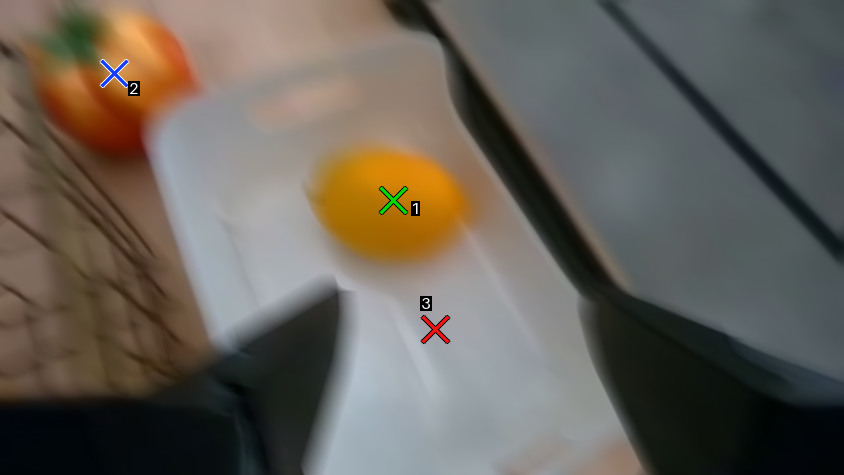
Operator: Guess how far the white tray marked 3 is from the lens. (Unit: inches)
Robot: Roughly 9.1 in.
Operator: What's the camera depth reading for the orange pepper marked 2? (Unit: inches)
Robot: Roughly 8.7 in.
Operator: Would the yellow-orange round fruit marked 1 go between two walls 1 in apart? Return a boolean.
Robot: False
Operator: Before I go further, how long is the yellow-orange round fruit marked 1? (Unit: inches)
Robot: Roughly 3.1 in.
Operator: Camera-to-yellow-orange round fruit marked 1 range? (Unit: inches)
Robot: Roughly 8.0 in.
